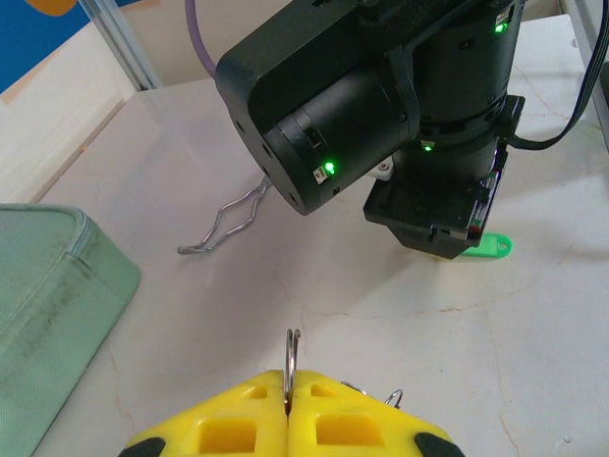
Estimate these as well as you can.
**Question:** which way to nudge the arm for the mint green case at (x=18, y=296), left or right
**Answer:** left

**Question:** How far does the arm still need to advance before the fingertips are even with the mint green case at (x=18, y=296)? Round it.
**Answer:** approximately 20 centimeters

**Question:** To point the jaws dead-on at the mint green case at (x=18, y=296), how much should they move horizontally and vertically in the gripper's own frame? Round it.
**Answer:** 21 centimeters to the left, then 10 centimeters down

